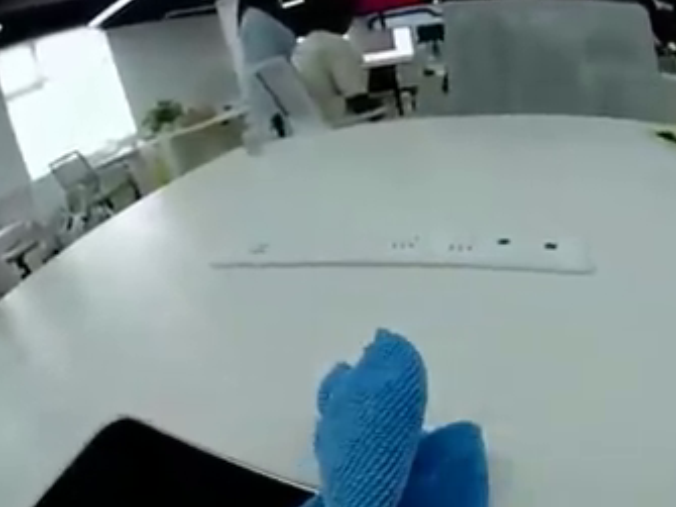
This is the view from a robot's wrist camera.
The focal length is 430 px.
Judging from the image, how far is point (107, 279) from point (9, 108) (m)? The vector from point (107, 279) to point (9, 108) has a length of 4.703 meters.
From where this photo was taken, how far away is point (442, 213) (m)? Point (442, 213) lies at roughly 0.354 meters from the camera.
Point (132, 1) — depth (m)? From the viewpoint of this photo, point (132, 1) is 4.110 meters away.
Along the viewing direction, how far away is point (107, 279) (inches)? The camera is separated from point (107, 279) by 16.5 inches.
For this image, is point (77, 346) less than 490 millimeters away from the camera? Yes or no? Yes
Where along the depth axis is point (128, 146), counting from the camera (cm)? Measured from the camera, point (128, 146) is 424.5 centimeters away.
